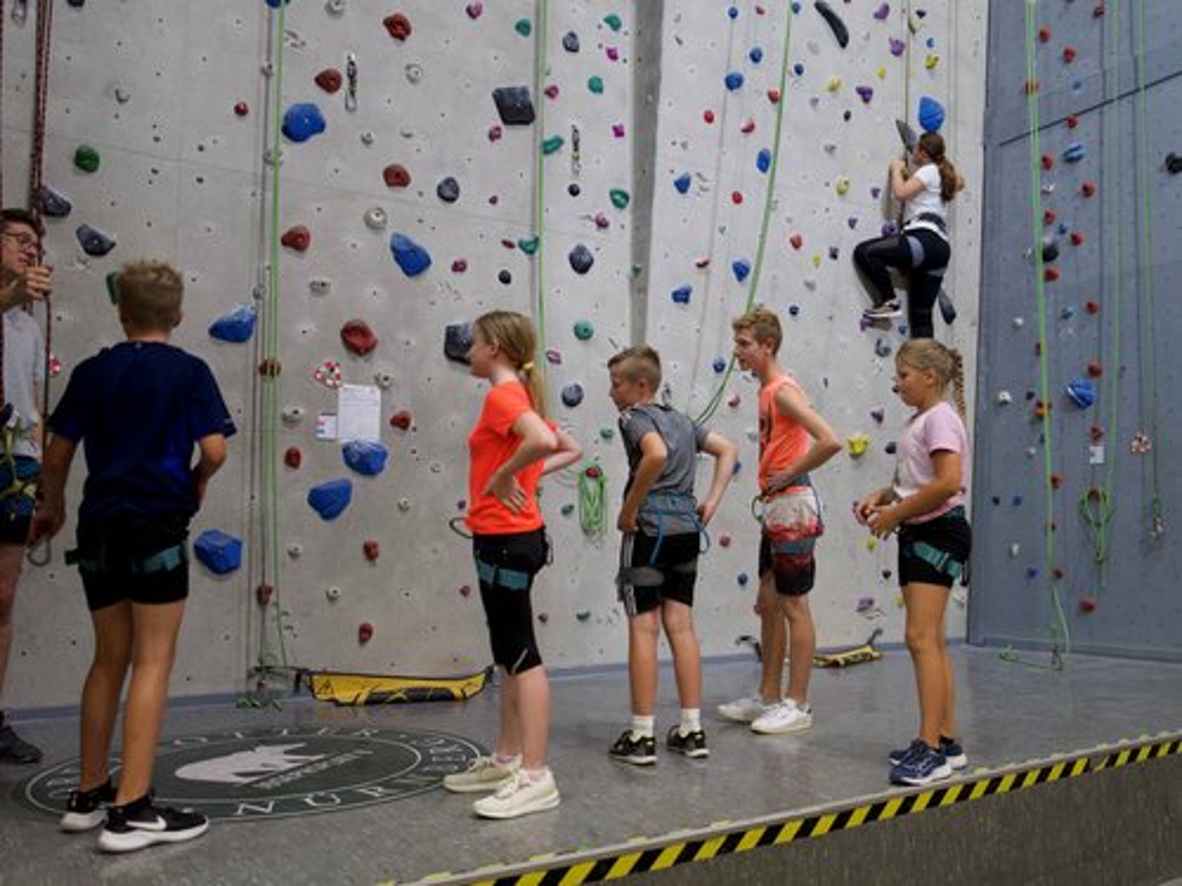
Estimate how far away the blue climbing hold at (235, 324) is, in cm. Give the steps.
Opposite edges: (210, 337), (256, 308)
Actual size ≈ 17.7 cm
Size in pixels = √((256 - 210)² + (337 - 308)²) = 54 px
Focal length ≈ 1000 px
Depth = focal length · actual size / size in pixels = 1000 · 17.7 / 54 = 327.8 cm
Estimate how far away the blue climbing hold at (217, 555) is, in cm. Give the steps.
Opposite edges: (193, 552), (242, 552)
Actual size ≈ 15.9 cm
Size in pixels = 242 - 193 = 49 px
Depth = focal length · actual size / size in pixels = 1000 · 15.9 / 49 = 324.5 cm
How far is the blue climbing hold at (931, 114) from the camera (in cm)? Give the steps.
Opposite edges: (931, 97), (931, 132)
Actual size ≈ 18.6 cm
Size in pixels = 132 - 97 = 35 px
Depth = focal length · actual size / size in pixels = 1000 · 18.6 / 35 = 531.4 cm
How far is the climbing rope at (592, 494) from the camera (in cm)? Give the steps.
Opposite edges: (590, 462), (595, 536)
Actual size ≈ 29.9 cm
Size in pixels = √((595 - 590)² + (536 - 462)²) = 74 px
Depth = focal length · actual size / size in pixels = 1000 · 29.9 / 74 = 404.1 cm
